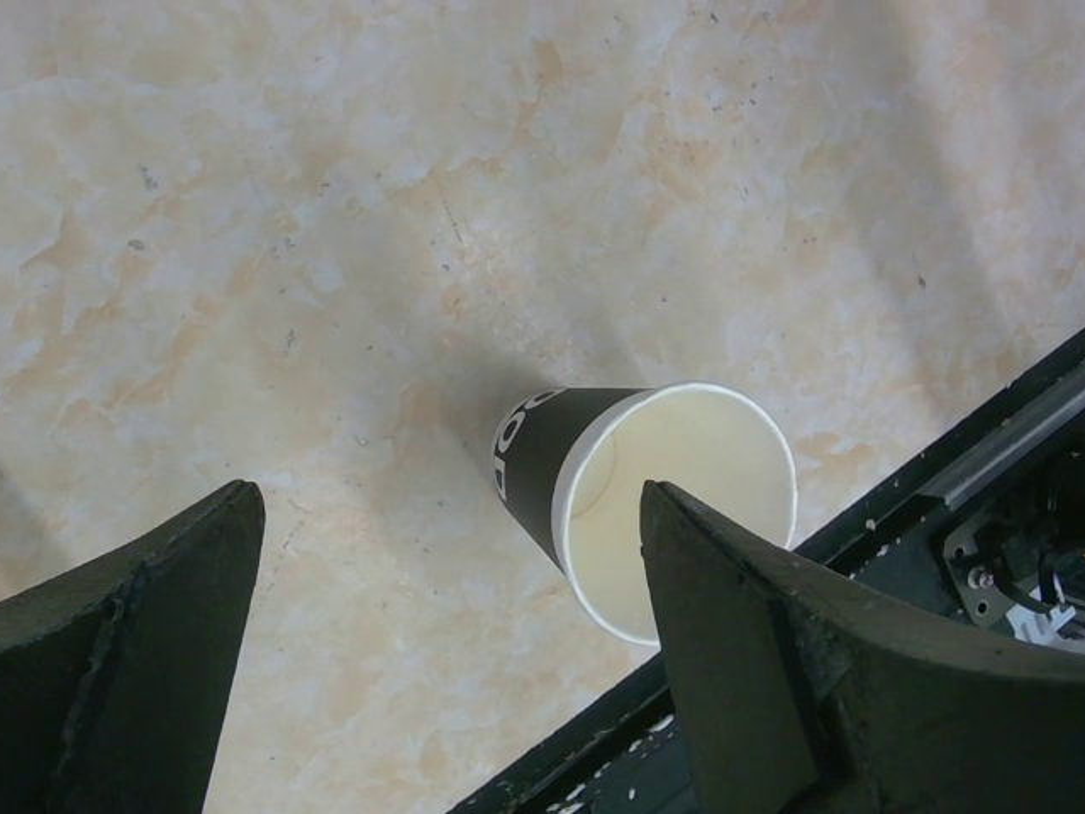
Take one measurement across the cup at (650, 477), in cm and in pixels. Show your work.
Physical size ≈ 8.6 cm
Edge pixels: (548, 553), (753, 403)
Size in pixels = √((753 − 548)² + (553 − 403)²) = 254 px
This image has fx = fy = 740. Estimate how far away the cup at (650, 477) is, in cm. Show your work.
Distance = focal length × physical size ÷ size in pixels = 740 × 8.6 ÷ 254 = 25.1 cm
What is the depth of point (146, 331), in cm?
28.8
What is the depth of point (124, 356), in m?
0.29
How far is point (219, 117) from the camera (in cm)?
28.6
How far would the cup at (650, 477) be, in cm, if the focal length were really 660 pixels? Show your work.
Distance = focal length × physical size ÷ size in pixels = 660 × 8.6 ÷ 254 = 22.3 cm
